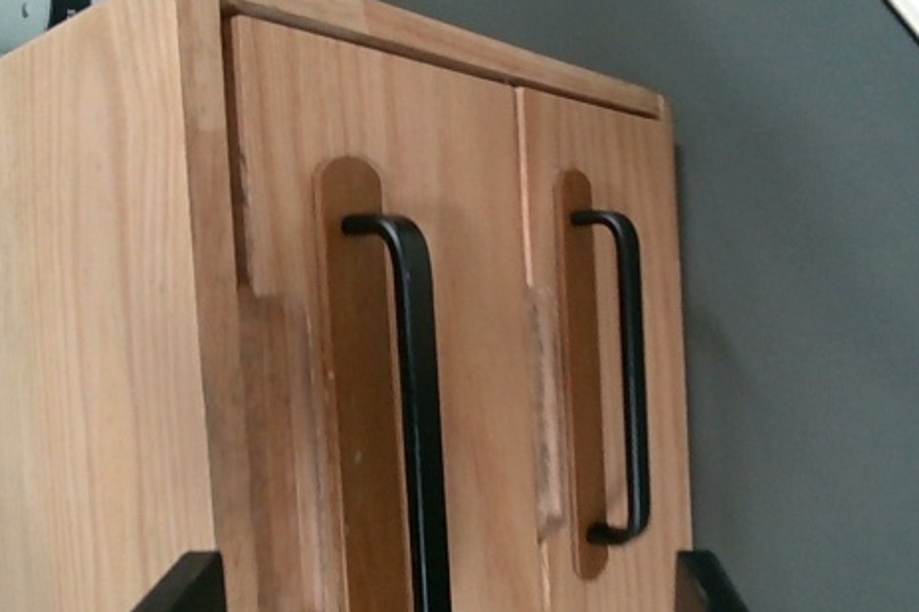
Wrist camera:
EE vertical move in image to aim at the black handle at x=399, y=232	up
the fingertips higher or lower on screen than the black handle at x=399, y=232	lower
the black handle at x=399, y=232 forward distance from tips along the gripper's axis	10.7 cm
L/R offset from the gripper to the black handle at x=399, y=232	left by 2.1 cm
